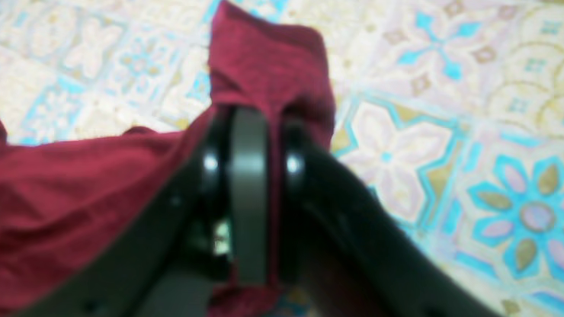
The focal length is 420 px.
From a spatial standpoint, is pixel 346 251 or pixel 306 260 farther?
pixel 306 260

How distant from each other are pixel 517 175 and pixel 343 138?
109 millimetres

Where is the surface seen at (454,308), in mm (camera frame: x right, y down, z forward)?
(24, 21, 59)

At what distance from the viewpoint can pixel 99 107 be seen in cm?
41.5

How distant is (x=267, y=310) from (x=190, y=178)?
0.20 meters

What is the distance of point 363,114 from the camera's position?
300 millimetres

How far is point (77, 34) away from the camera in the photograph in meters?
0.48

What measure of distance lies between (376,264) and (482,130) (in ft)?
0.75

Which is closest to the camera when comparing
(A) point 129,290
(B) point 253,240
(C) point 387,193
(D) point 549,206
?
(A) point 129,290

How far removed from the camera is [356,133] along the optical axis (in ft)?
0.97

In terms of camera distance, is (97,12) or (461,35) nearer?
(461,35)

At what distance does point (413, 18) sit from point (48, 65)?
1.337 ft

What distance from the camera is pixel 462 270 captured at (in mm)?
239

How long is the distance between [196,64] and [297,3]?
107mm

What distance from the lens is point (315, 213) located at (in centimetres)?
8.4

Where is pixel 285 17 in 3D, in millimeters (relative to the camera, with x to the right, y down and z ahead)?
(3, -123, 364)

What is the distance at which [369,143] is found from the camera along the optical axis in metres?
0.29

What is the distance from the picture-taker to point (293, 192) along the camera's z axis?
0.298ft

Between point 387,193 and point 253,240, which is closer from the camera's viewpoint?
point 253,240

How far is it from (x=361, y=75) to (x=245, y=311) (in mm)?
186

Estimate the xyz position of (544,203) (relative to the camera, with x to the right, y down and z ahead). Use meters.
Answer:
(0.145, 0.025, 0.238)

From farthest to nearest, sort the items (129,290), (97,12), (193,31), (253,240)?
(97,12), (193,31), (253,240), (129,290)

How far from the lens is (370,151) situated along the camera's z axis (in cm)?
28.8
